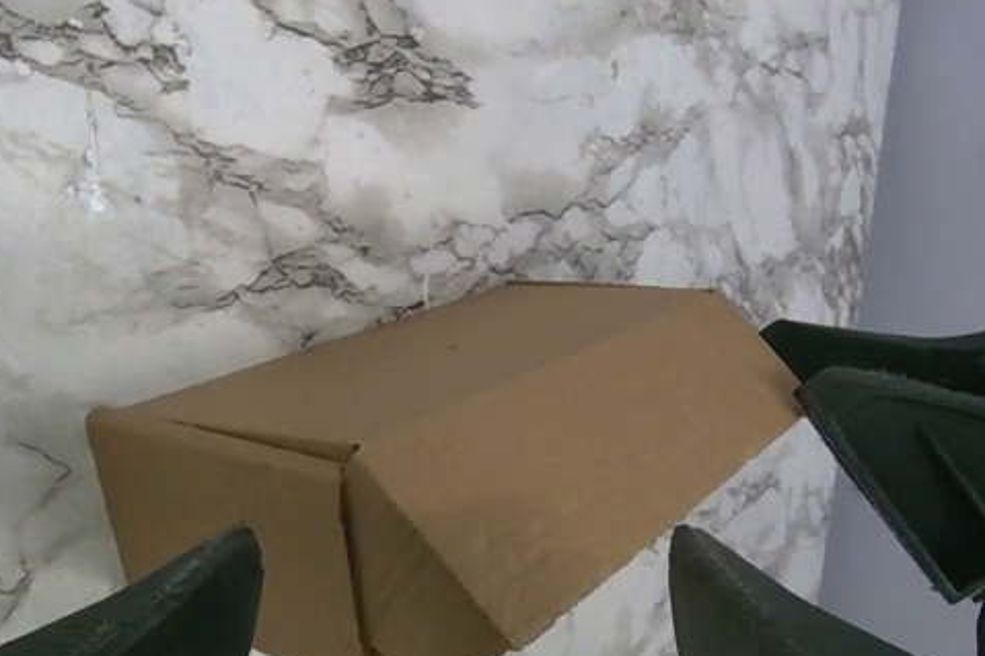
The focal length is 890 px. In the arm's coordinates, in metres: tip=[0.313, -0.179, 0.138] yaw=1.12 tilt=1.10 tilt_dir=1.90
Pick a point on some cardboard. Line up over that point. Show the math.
Cardboard: at (455, 457)
Spot straight below the gripper: (296, 507)
Offset right in the image ≈ 0.028 m
Offset up in the image ≈ 0.007 m
Image right, in the arm's axes = (cos(yaw), sin(yaw)) = (cos(1.12), sin(1.12)) = (0.436, 0.900)
Image up, in the arm's axes = (-sin(yaw), cos(yaw)) = (-0.900, 0.436)
Move = offset right × image right + offset up × image up = 0.028 × (0.436, 0.900) + 0.007 × (-0.900, 0.436) = (0.006, 0.028) m
Goal = tip + move = (0.313, -0.179) + (0.006, 0.028) = (0.319, -0.151) m
Length of the move = √(0.006² + 0.028²) = 0.029 m
Already lined up (within 0.02 m)? 0.029 ≥ 0.02, so no
